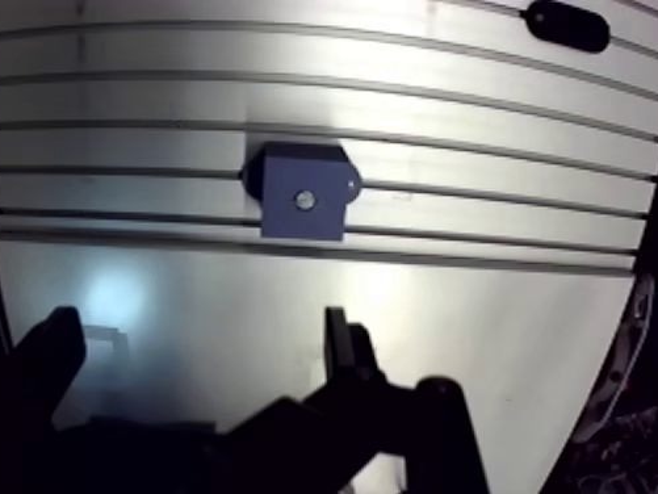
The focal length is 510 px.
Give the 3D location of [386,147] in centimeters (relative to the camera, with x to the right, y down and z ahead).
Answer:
(5.8, -9.9, 49.7)

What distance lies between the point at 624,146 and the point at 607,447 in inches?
78.35

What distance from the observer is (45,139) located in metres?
0.461

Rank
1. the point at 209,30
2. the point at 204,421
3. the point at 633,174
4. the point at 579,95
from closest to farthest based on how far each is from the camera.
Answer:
1. the point at 209,30
2. the point at 579,95
3. the point at 633,174
4. the point at 204,421

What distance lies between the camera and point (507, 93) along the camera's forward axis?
0.483 meters

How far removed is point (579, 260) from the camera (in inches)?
22.37

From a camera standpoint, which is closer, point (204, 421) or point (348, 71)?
point (348, 71)

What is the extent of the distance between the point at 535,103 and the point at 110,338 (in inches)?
21.38

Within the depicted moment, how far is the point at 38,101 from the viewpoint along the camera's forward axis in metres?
0.444

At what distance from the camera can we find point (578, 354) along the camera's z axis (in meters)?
0.609

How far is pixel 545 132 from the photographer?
0.502 meters

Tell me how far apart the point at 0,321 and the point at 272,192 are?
1.285ft

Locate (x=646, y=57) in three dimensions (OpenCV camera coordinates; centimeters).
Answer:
(37.5, -22.2, 47.3)

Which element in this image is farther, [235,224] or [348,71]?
[235,224]

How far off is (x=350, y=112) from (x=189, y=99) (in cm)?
15.7

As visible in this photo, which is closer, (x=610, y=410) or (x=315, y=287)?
(x=315, y=287)

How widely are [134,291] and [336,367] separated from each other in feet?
1.470

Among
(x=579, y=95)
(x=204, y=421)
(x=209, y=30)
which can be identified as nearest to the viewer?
(x=209, y=30)

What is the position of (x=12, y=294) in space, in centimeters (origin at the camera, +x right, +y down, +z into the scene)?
(-37.7, 5.6, 51.4)

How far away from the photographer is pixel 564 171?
0.520 meters

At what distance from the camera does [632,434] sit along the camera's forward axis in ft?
6.165

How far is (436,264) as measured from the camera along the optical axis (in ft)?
1.786

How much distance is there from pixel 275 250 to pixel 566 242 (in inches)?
13.49
